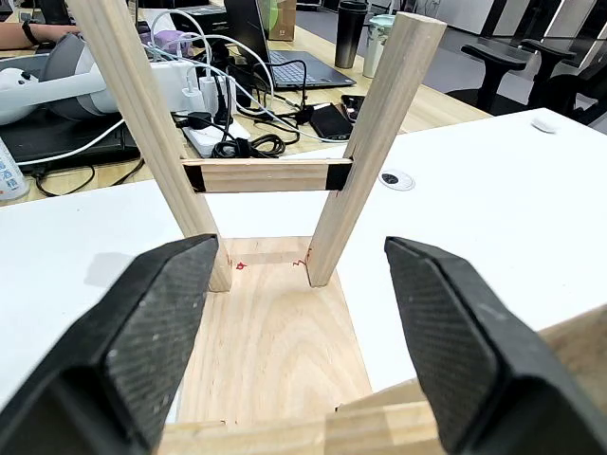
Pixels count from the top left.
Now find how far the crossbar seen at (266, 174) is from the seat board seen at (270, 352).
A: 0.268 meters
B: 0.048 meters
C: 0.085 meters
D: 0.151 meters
D: 0.151 meters
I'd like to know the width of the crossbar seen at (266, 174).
0.024 meters
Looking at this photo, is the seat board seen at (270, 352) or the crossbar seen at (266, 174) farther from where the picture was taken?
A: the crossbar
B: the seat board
B: the seat board
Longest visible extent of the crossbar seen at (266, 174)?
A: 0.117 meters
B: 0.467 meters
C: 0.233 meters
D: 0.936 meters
A: 0.117 meters
